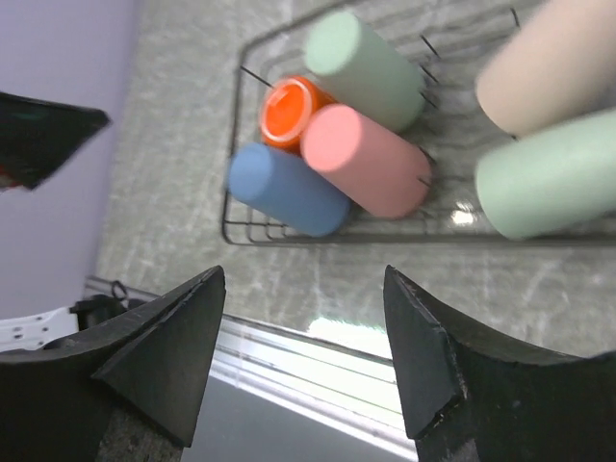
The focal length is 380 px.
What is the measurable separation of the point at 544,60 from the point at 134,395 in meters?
0.310

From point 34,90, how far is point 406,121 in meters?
0.744

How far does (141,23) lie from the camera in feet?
2.844

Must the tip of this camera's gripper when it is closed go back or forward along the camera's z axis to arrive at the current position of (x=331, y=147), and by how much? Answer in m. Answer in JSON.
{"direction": "forward", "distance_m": 0.169}

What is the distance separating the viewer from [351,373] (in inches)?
17.59

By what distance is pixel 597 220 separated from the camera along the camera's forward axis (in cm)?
33.4

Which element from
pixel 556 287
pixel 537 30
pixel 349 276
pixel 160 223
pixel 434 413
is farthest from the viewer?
pixel 160 223

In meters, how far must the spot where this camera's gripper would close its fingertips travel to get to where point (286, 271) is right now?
0.380

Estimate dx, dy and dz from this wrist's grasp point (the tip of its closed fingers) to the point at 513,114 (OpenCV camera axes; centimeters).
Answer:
(15.8, -10.7, 14.0)

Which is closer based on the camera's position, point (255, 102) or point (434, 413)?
point (434, 413)

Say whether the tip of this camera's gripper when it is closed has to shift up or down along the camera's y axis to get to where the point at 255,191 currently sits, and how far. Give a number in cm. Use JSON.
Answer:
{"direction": "up", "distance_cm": 5.5}

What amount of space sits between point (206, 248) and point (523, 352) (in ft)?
1.967

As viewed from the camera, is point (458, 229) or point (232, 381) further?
point (232, 381)

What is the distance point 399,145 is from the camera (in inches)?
13.80

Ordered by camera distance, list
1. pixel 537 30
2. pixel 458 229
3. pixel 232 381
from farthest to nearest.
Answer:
pixel 232 381, pixel 458 229, pixel 537 30

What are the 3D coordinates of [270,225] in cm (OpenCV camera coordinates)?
(-6.3, -0.5, 53.5)

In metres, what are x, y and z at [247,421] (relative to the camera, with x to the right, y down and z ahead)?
(-0.094, 0.268, 0.524)

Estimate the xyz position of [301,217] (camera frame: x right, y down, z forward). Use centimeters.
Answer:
(-1.5, -1.3, 41.5)

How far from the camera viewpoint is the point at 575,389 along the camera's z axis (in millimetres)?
43

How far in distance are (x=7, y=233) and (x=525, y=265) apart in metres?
0.867

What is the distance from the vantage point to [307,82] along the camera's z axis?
408 millimetres

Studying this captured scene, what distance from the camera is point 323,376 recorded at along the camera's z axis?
46.8cm

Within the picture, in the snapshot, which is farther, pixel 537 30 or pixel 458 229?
pixel 458 229

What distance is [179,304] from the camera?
4.07 inches

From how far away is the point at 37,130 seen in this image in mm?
271

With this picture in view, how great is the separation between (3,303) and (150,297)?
294 millimetres

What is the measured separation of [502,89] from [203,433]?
594mm
